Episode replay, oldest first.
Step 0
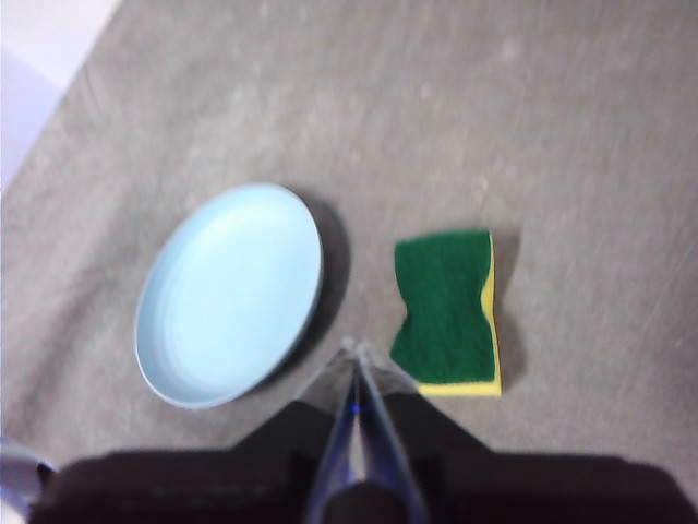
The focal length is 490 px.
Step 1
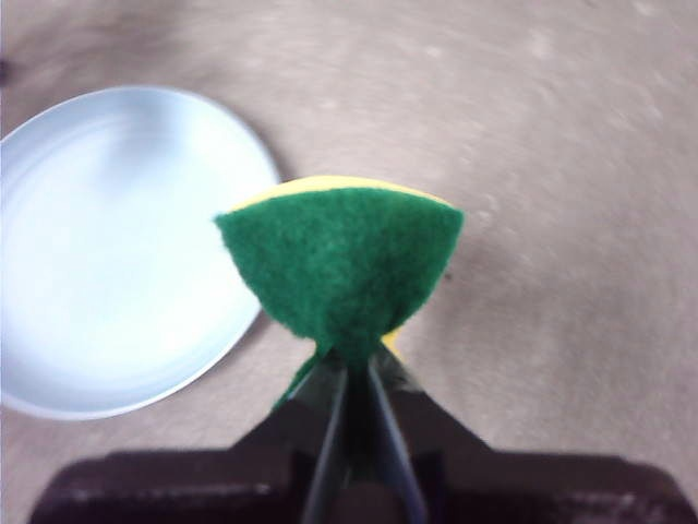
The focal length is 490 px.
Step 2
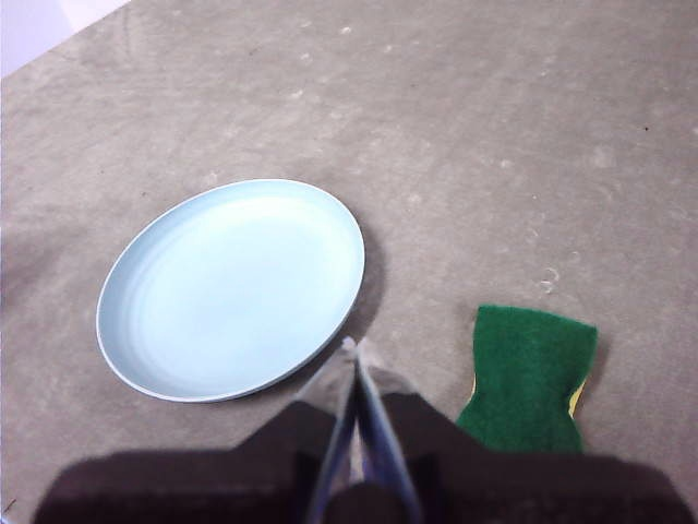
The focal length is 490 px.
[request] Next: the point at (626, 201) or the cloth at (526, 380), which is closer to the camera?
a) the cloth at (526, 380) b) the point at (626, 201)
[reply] a)
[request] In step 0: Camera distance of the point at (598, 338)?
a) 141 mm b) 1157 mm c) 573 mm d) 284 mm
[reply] d)
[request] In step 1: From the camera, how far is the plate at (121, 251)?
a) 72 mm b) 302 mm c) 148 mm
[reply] b)
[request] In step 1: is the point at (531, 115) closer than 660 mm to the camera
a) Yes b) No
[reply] a)
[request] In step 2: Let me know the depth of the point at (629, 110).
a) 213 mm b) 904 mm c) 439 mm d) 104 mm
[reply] c)
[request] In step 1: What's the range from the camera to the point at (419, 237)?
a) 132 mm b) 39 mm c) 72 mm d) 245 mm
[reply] a)
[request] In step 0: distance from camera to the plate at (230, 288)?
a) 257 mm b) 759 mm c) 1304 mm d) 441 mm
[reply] d)
